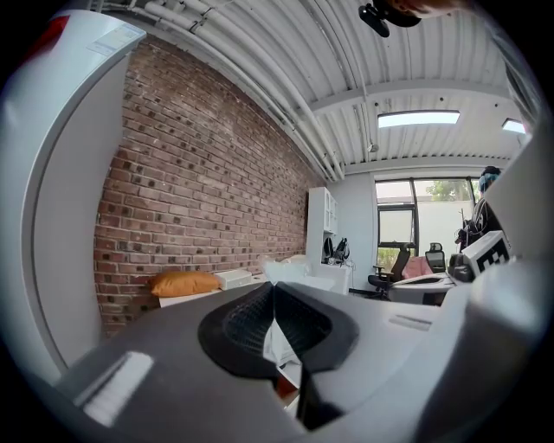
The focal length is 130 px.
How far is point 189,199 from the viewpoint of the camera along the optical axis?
28.28 inches

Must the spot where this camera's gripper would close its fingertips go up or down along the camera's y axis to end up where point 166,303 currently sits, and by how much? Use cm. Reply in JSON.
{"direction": "down", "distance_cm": 33.6}

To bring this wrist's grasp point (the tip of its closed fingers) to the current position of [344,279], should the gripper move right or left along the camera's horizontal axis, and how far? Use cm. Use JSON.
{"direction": "right", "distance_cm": 91.9}

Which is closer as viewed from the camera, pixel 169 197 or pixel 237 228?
pixel 169 197

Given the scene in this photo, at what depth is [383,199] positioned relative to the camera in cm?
264.8

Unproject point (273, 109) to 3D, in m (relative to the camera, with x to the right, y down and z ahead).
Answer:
(0.002, -1.248, 1.220)

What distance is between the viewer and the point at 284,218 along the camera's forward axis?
1.563 metres

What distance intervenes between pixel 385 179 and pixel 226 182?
364.8 cm

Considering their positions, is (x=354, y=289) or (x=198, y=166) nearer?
(x=198, y=166)

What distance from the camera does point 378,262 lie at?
2470 mm

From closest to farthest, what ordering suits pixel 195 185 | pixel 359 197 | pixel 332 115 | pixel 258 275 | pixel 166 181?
pixel 166 181
pixel 195 185
pixel 258 275
pixel 332 115
pixel 359 197

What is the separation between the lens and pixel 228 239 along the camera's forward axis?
94.4cm

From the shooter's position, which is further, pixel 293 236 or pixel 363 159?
pixel 363 159

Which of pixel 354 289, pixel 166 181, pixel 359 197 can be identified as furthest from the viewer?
pixel 359 197

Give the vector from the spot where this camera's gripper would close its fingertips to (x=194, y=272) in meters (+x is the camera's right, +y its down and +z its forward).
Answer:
(-0.450, 0.241, 0.523)

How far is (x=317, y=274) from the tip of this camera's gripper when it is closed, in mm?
1877

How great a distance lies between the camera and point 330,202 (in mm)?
2104

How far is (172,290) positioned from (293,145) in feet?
6.952

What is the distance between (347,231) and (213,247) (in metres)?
2.779

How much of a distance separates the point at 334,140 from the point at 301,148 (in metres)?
0.765

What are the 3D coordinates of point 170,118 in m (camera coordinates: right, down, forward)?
(-0.647, -0.634, 0.568)

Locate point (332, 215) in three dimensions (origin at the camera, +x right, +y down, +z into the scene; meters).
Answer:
(1.072, -0.081, 2.249)

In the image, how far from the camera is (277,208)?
1447 millimetres

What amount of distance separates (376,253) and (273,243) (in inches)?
94.01

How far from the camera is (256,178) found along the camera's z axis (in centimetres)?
119.1

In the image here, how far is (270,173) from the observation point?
1.351 m

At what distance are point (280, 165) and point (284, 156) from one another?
0.611ft
